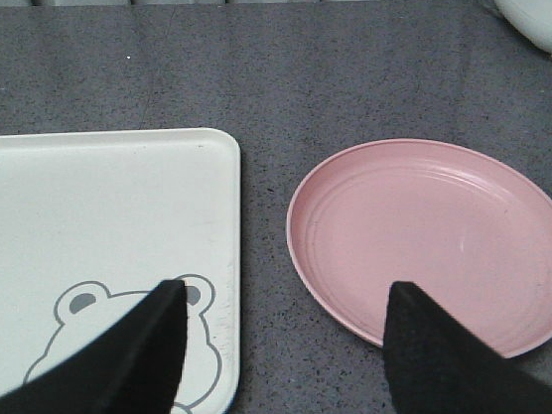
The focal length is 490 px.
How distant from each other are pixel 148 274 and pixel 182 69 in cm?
28.1

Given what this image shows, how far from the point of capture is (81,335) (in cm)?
32.1

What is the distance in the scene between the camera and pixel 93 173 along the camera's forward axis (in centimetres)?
42.3

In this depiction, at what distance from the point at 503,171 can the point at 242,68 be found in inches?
11.81

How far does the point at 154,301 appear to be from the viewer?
10.3 cm

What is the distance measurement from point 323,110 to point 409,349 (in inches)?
16.02

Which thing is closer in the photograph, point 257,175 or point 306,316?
point 306,316

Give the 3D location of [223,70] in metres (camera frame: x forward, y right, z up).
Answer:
(0.545, -0.057, 0.151)

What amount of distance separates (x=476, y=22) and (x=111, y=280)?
0.536 m

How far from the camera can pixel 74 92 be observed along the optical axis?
0.518 m

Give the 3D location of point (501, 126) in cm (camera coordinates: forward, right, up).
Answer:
(46.6, 21.6, 7.7)

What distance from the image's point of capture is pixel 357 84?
52.0 cm

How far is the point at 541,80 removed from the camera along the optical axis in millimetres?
521

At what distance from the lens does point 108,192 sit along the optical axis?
0.408 m

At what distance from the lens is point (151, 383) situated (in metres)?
0.092

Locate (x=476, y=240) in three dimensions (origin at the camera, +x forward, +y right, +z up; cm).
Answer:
(36.2, 14.8, -2.5)

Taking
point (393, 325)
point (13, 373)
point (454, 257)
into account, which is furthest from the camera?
point (454, 257)

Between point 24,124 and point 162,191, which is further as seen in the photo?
point 24,124

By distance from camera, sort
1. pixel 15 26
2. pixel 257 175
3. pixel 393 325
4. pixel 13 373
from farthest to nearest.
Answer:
pixel 15 26
pixel 257 175
pixel 13 373
pixel 393 325

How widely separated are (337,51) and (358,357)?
1.257 feet

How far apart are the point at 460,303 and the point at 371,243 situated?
73 mm

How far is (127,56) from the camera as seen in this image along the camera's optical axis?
0.571 metres

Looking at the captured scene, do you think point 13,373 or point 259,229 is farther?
point 259,229
